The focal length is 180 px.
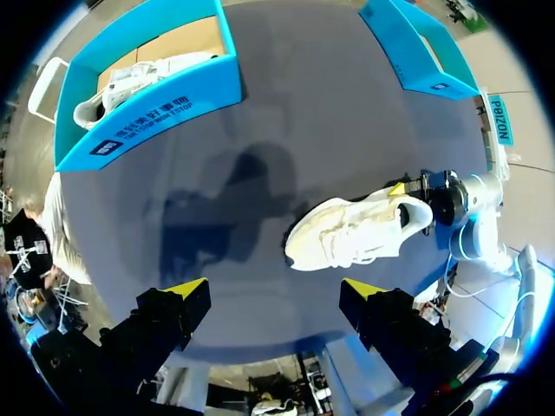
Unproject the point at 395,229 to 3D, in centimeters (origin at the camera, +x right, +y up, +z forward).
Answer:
(18.4, -2.6, 24.1)

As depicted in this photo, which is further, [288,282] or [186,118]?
[288,282]

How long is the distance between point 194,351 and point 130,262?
317mm

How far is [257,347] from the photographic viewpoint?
398mm

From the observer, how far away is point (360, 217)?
273 millimetres

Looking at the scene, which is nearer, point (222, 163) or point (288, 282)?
point (222, 163)

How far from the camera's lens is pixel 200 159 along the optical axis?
0.298m

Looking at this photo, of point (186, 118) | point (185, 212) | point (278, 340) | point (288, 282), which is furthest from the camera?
point (278, 340)

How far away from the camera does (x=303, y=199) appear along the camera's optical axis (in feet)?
1.095

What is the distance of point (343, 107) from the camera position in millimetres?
306

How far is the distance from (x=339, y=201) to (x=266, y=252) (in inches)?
6.61

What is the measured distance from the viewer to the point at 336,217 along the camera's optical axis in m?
0.290

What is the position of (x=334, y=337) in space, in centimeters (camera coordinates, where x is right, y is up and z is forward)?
(16.9, -36.3, 42.3)

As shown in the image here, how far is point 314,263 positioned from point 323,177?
0.156 m

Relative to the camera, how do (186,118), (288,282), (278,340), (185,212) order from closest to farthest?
(186,118)
(185,212)
(288,282)
(278,340)

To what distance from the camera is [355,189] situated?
0.342 meters

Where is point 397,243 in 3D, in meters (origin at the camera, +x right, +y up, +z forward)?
(0.198, -0.050, 0.250)

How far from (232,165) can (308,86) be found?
215 mm

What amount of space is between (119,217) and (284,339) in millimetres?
502

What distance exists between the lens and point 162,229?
313 mm

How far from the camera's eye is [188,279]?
34.0cm

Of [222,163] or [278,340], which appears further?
[278,340]

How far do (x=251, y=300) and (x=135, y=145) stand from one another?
1.339ft
